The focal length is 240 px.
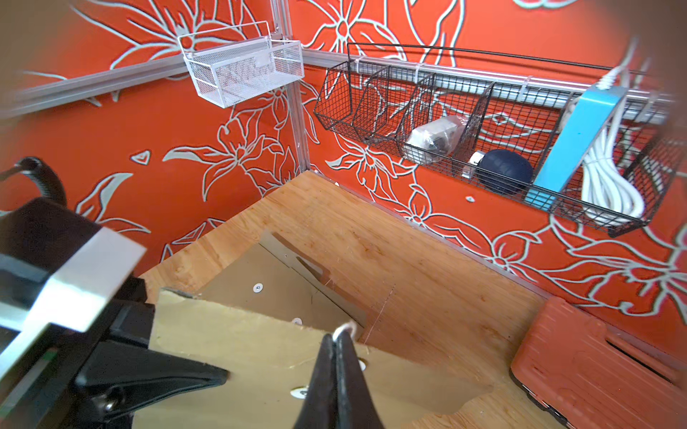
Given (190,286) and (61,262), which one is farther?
(190,286)

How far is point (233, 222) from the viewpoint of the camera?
2.583 feet

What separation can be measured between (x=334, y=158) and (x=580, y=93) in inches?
25.42

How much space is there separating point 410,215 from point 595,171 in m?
0.452

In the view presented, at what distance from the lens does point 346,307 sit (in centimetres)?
56.0

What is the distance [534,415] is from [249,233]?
0.740 metres

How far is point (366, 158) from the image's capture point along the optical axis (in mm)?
775

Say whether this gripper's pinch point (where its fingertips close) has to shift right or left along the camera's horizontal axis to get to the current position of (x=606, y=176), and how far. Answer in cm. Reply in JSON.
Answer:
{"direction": "right", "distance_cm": 36.0}

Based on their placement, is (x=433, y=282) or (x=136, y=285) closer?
(x=136, y=285)

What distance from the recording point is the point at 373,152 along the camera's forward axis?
74.5 cm

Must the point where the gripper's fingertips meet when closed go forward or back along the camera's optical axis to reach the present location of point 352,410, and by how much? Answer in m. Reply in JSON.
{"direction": "back", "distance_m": 0.035}

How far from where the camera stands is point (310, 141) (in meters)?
0.934

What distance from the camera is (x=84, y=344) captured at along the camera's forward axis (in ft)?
0.440

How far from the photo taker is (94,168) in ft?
1.787

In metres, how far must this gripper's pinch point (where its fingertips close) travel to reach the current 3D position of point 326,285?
0.526

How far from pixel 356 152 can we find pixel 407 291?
0.431m

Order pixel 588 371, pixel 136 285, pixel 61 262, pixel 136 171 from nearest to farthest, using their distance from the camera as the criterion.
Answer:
1. pixel 61 262
2. pixel 136 285
3. pixel 588 371
4. pixel 136 171

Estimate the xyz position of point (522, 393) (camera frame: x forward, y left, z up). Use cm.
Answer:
(42.6, -33.0, -30.6)

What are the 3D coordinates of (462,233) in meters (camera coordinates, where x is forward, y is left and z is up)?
(0.663, -0.349, -0.064)

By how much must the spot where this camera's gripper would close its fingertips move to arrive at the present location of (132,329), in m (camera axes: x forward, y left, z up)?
(0.052, 0.125, -0.018)

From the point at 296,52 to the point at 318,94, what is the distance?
14.9 cm

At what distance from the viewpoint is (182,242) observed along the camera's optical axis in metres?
0.766

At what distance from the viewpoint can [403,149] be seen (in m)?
0.472

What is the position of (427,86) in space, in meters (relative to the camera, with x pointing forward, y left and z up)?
(0.517, -0.196, 0.246)

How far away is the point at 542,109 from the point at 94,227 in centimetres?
60.4

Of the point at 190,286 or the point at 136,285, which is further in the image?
the point at 190,286

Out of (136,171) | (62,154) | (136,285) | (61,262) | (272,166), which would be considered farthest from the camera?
(272,166)
